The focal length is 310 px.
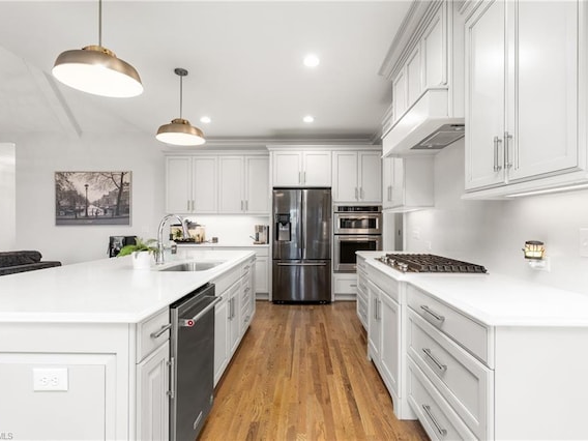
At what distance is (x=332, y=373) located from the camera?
253 centimetres

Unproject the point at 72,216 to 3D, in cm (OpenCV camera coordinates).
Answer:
(-401, -7, 570)

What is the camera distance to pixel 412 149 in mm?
2664

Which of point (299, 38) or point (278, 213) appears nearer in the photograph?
point (299, 38)

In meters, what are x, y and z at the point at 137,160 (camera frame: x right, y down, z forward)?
(-2.84, -1.08, 5.68)

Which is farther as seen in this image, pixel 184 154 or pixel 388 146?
pixel 184 154

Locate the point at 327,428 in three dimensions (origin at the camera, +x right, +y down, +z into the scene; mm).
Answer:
(202, 1239, 1848)

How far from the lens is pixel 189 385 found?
158 cm

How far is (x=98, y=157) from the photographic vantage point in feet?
18.8

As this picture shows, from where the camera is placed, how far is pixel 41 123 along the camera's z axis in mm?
5575

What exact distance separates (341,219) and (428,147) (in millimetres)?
2403

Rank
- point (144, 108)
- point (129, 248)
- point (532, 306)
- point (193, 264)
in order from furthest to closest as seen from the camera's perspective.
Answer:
point (144, 108) > point (193, 264) > point (129, 248) > point (532, 306)

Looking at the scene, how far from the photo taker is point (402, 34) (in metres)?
2.41

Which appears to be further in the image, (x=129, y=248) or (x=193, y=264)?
(x=193, y=264)

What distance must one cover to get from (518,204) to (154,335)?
2.00 m

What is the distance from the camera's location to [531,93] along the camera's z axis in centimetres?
123

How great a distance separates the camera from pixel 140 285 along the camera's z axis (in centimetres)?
165

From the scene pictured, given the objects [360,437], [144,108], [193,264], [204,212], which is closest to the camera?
[360,437]

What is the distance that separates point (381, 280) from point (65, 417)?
196cm

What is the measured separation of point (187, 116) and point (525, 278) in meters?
4.33

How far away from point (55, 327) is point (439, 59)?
7.82 feet

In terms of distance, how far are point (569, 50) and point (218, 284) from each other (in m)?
2.13

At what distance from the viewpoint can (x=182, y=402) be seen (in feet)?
4.94
